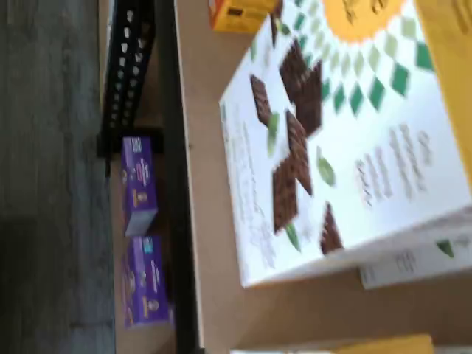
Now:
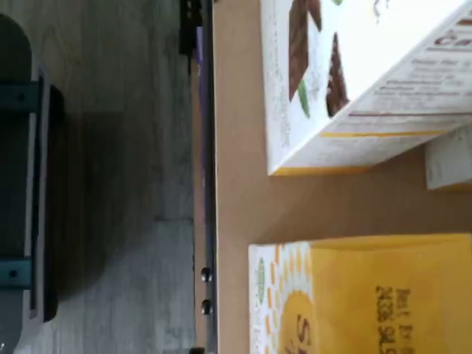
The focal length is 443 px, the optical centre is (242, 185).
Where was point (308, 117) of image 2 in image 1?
[299, 251]
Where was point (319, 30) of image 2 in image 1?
[310, 195]
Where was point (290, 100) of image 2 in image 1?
[275, 233]
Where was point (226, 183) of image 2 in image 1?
[209, 297]
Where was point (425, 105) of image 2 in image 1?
[387, 248]
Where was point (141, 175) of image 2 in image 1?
[56, 281]
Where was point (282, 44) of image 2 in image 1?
[264, 191]
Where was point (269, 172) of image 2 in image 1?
[244, 284]
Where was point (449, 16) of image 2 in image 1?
[423, 220]
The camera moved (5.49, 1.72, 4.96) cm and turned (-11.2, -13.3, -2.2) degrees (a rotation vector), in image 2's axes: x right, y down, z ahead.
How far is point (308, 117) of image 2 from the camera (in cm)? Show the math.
Same point in image 1: (299, 251)
Lens distortion: small
Corrected for the turn = (299, 251) rotated by (11.2, 13.3, 2.2) degrees = (407, 169)
Disparity in x = 407 - 308 = 99 px
Pixels from centre = 407 - 242 = 165 px
Depth = (focal length · move right - pixels from centre · move ahead) / disparity = (443 · 5.49 - 165 · 4.96) / 99 = (2432.07 - 818.4) / 99 = 1613.67 / 99 = 16.3 cm
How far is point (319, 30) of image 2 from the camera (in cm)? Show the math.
Same point in image 1: (310, 195)
Lens distortion: small
Corrected for the turn = (310, 195) rotated by (11.2, 13.3, 2.2) degrees = (425, 110)
Disparity in x = 425 - 319 = 106 px
Pixels from centre = 425 - 242 = 183 px
Depth = (focal length · move right - pixels from centre · move ahead) / disparity = (443 · 5.49 - 183 · 4.96) / 106 = (2432.07 - 907.68) / 106 = 1524.39 / 106 = 14.4 cm
